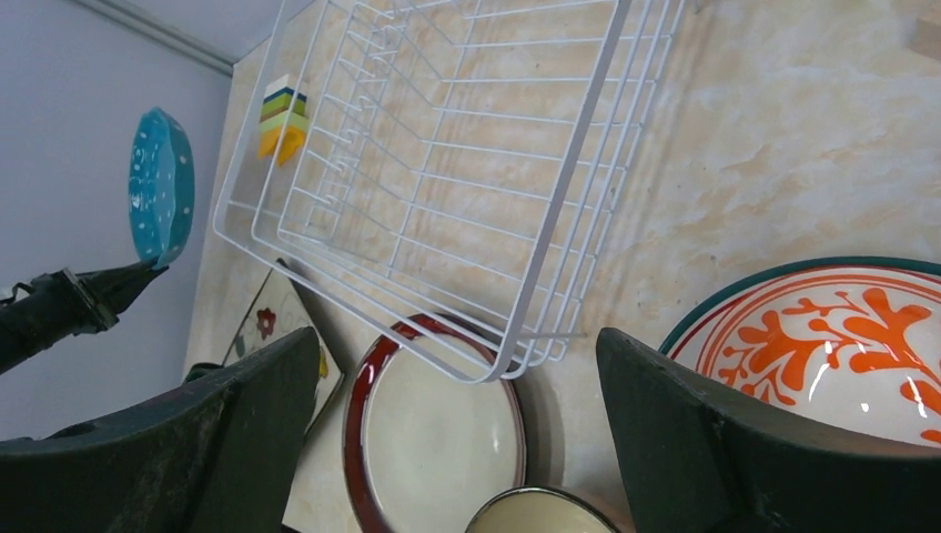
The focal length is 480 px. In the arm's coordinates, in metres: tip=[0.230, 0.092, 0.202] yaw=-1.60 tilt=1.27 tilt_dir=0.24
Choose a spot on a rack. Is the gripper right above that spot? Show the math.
Rack: at (439, 205)
Going straight down, the gripper lands at: (667, 376)
Gap right in the picture: about -0.189 m
Gap up in the picture: about 0.166 m
Picture right, in the arm's axes = (cos(yaw), sin(yaw)) = (cos(-1.60), sin(-1.60)) = (-0.029, -1.000)
Picture up, in the arm's axes = (-sin(yaw), cos(yaw)) = (1.000, -0.029)
Move = gap right * picture right + gap up * picture up = -0.189 * (-0.029, -1.000) + 0.166 * (1.000, -0.029) = (0.171, 0.184) m
Target = tip + move = (0.230, 0.092) + (0.171, 0.184) = (0.401, 0.276) m
Length of the move = sqrt(0.171^2 + 0.184^2) = 0.251 m
Lined up (within 0.02 m)? 0.251 >= 0.02, so no
